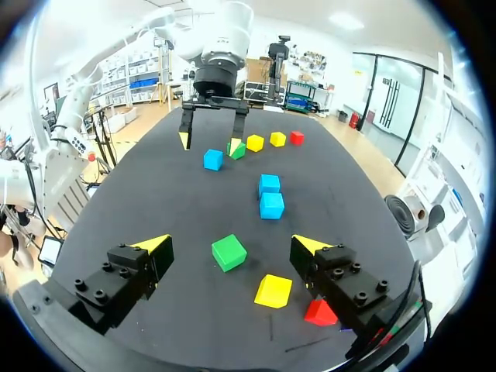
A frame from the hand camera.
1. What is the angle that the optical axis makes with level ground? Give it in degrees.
about 42°
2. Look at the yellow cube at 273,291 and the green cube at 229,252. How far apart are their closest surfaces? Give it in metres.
about 0.033 meters
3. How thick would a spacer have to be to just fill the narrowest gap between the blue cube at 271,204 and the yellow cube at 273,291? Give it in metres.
about 0.101 meters
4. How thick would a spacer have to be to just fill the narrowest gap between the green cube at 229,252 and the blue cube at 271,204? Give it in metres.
about 0.066 meters
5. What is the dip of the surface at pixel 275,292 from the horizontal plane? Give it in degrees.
about 2°
